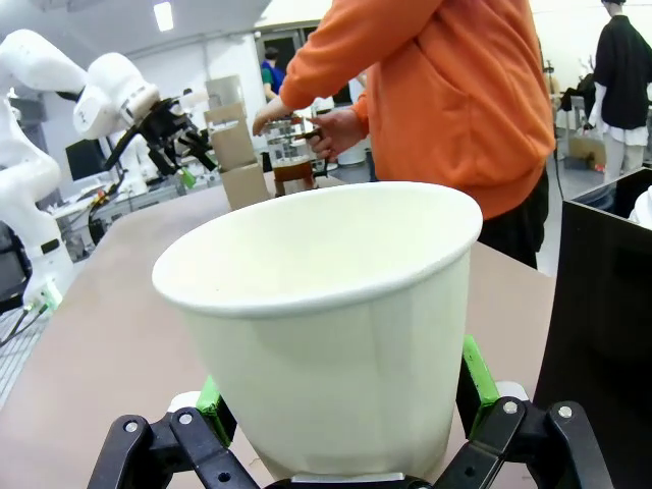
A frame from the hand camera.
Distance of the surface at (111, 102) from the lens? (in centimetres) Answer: approx. 60.0 cm
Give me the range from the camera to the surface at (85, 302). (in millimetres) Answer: approx. 492 mm
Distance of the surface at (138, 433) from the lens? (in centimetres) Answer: approx. 8.2 cm
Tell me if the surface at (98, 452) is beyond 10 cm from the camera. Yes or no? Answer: yes
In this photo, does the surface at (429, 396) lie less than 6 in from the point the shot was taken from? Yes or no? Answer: yes
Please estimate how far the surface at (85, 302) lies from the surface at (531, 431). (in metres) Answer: approx. 0.598 m
